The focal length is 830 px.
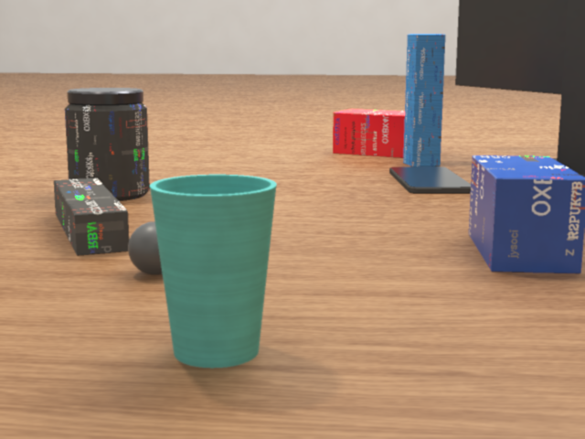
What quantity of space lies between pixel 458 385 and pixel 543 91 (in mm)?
799

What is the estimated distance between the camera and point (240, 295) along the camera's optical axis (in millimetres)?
438

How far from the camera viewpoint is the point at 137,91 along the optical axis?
2.963 ft

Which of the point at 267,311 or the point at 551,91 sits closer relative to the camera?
the point at 267,311

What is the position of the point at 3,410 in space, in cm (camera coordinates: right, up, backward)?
(-13.8, -9.1, -39.5)

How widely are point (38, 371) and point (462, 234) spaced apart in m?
0.434

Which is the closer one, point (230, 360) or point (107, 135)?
point (230, 360)

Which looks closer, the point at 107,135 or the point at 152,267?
the point at 152,267

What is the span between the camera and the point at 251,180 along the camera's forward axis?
473 millimetres

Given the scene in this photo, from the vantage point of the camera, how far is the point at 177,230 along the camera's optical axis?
426 millimetres

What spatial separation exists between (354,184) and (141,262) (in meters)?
0.460

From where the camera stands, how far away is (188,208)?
42.0 cm

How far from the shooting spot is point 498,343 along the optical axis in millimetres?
484

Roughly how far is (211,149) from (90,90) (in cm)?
44.4

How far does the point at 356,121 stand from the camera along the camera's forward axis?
126.9cm

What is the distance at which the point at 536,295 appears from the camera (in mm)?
575

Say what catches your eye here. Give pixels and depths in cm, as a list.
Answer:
- box [90,217]: 67.4 cm

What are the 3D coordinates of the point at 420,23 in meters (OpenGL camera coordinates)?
(0.649, 0.998, -4.222)
